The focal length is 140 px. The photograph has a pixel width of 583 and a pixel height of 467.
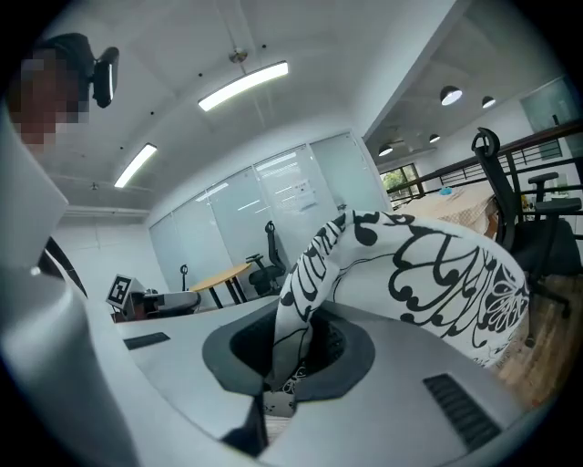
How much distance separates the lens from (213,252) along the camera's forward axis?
2681mm

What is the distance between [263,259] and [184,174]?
8.962ft

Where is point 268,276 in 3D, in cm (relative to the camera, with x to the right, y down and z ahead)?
(-37.2, 71.0, 209.1)

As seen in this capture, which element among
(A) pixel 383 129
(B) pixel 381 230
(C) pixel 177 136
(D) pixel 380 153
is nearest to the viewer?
(B) pixel 381 230

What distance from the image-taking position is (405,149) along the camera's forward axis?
12.313ft

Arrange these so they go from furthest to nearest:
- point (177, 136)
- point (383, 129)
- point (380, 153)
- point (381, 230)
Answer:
point (380, 153) > point (383, 129) > point (177, 136) > point (381, 230)

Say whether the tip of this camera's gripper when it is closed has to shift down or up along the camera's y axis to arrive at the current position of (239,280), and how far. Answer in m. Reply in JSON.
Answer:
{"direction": "down", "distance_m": 0.927}

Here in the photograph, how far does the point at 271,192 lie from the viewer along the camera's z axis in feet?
8.240

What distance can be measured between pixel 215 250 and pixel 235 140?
7.711 feet

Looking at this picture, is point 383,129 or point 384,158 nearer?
point 383,129

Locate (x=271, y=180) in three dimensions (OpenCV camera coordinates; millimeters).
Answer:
(-378, -972, 2494)

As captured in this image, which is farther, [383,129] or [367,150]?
[383,129]

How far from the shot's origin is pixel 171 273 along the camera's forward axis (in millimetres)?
2819

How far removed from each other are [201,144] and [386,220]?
3.815 metres

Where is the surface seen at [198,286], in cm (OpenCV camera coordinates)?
(-146.9, 86.4, 183.4)

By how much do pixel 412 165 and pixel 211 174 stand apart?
753.3cm

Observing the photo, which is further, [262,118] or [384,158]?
[384,158]

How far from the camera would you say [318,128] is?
2343 millimetres

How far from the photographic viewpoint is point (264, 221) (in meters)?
2.554

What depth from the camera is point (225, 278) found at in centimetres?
164.5

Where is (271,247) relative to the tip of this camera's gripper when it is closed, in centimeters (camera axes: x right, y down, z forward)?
(-34.2, 21.3, 216.1)

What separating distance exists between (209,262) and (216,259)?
0.215 metres

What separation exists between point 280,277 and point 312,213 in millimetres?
1349

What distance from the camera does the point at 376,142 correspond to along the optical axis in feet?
11.906

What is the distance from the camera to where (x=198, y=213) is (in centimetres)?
266.2

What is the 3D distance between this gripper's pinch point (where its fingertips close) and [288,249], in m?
2.460

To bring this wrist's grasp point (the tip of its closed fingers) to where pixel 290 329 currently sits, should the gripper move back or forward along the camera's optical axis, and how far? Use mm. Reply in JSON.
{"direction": "back", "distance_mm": 34}
